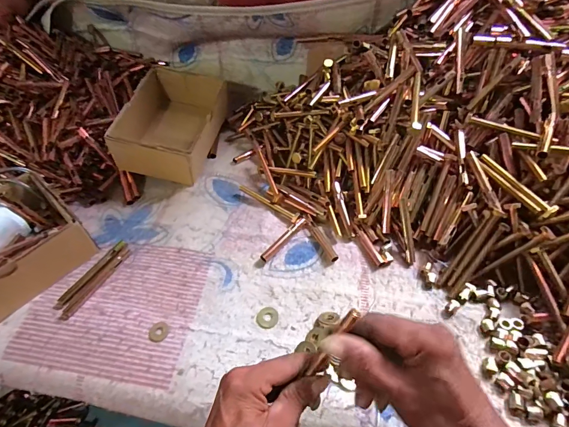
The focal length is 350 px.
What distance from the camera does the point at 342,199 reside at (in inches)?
19.83

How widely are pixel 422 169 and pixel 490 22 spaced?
0.735ft

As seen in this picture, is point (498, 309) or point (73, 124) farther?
point (73, 124)

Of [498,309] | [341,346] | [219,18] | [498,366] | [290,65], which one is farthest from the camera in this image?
[290,65]

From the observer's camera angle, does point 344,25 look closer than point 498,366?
No

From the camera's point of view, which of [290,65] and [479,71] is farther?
[290,65]

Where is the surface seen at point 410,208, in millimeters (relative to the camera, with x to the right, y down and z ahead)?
(168, -7, 466)

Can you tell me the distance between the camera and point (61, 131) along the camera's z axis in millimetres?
553

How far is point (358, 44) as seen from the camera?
1.752 ft

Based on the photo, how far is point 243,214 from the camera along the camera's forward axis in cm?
51.8

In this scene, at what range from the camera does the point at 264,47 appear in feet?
2.260

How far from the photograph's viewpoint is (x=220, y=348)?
39.1 centimetres

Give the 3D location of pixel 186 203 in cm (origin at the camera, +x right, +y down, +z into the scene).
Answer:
(-14.8, -1.5, 52.7)

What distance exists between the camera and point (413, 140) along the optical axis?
46.7cm

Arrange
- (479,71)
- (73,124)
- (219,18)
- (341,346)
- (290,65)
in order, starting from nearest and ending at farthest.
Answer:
(341,346), (479,71), (73,124), (219,18), (290,65)

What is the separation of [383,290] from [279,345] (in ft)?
0.473

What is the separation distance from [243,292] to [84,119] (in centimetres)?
40.4

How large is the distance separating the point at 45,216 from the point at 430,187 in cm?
54.7

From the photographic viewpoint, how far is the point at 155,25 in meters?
0.697

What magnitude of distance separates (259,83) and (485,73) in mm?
427

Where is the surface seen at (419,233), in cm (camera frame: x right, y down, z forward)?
(17.9, 2.7, 46.2)

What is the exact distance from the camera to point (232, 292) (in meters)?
0.441

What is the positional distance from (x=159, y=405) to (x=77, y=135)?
43.6 cm
